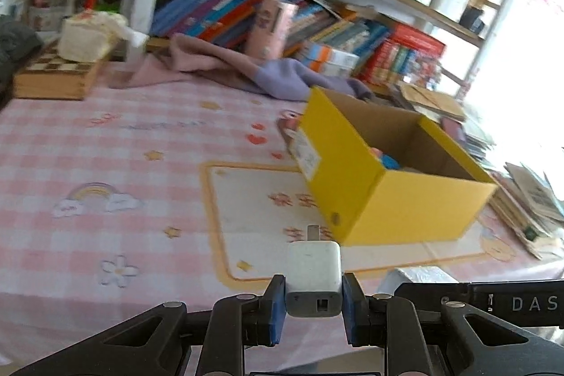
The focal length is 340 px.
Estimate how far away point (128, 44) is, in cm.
59.1
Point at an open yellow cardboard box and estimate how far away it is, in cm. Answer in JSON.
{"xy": [405, 206], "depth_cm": 39.5}
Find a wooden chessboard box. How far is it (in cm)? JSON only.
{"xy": [58, 73], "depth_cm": 39.7}
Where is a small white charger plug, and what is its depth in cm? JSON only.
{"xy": [314, 277], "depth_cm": 12.5}
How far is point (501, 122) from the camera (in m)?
1.382
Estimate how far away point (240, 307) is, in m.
0.091
